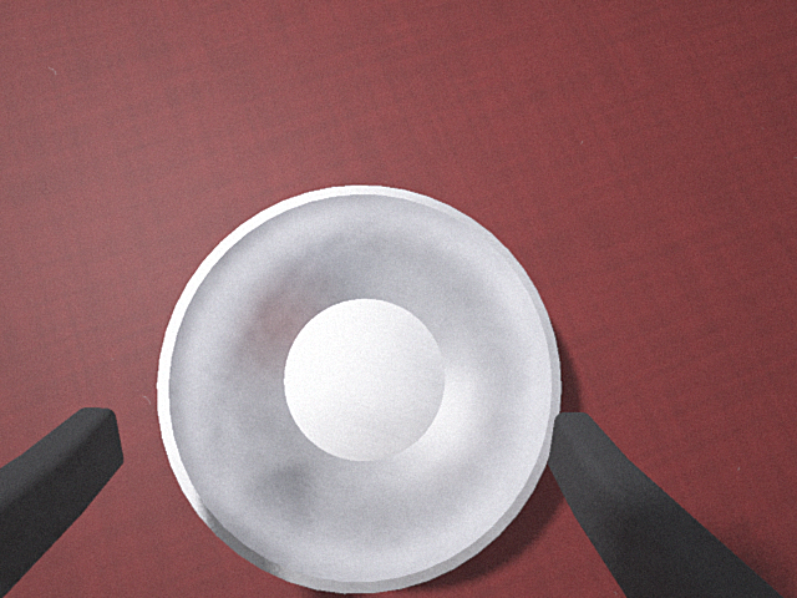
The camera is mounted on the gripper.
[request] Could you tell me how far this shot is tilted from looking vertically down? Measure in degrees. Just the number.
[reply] 12
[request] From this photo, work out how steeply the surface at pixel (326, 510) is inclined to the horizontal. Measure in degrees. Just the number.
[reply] 45
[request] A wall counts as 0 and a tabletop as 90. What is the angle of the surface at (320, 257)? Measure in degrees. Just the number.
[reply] 44
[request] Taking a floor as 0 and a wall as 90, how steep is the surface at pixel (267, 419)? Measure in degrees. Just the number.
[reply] 36
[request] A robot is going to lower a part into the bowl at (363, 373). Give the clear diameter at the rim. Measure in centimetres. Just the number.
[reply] 12.0
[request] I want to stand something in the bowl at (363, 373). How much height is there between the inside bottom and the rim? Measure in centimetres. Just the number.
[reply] 3.9
